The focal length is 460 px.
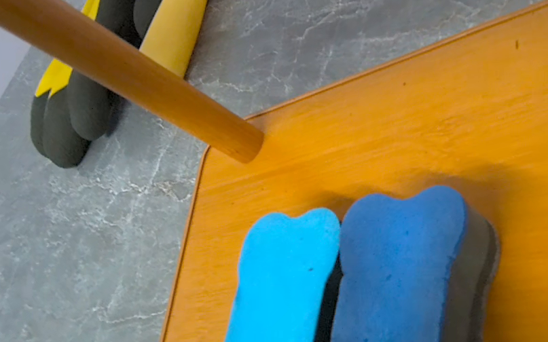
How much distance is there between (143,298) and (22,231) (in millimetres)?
174

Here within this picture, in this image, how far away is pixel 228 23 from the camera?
0.281 m

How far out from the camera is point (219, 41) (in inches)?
11.06

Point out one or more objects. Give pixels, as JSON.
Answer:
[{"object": "glove", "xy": [115, 21]}]

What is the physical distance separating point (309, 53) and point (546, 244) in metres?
0.143

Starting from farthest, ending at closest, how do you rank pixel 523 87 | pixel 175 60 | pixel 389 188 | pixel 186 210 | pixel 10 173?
1. pixel 10 173
2. pixel 175 60
3. pixel 186 210
4. pixel 389 188
5. pixel 523 87

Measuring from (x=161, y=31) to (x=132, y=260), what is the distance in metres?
0.115

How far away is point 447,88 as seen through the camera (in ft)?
0.476

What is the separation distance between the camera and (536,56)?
12.6cm

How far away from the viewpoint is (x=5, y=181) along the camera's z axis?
0.436m

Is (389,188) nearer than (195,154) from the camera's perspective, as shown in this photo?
Yes

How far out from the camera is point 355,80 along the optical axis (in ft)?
0.592

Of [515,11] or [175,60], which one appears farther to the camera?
[175,60]

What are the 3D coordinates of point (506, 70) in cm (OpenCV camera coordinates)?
(7.2, -3.0, 13.1)

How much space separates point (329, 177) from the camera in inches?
6.55

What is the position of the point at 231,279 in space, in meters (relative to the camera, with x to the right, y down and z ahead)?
(-0.014, 0.038, 0.180)

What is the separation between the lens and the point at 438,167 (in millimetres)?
135

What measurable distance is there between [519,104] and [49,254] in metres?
0.290
